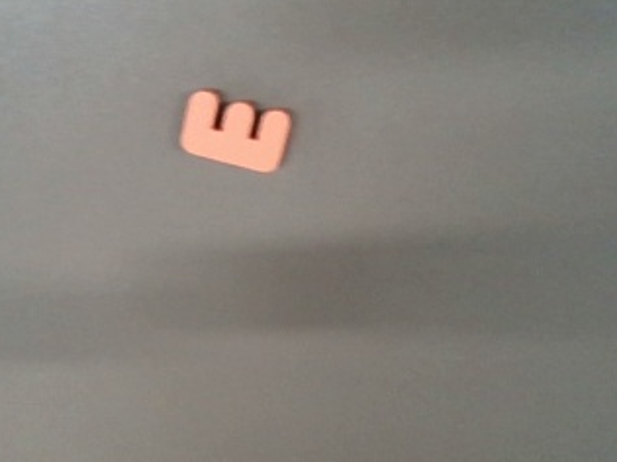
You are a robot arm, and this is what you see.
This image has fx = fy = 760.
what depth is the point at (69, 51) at It's 0.236 metres away.
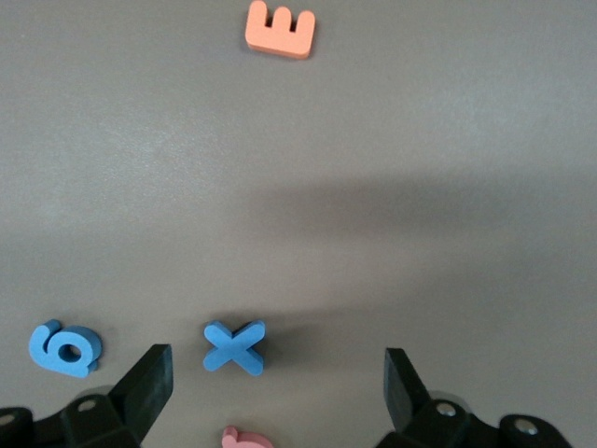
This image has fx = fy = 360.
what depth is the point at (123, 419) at It's 0.111 metres away.
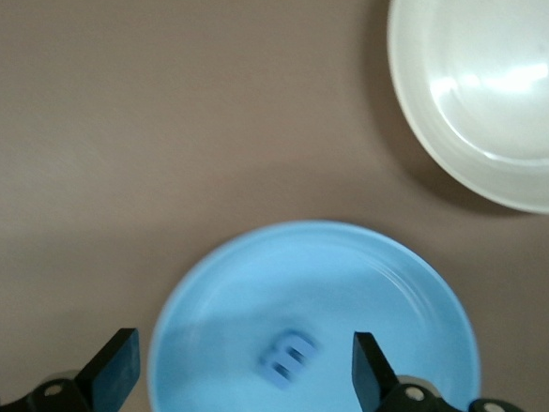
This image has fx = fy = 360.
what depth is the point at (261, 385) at It's 0.235 metres away.
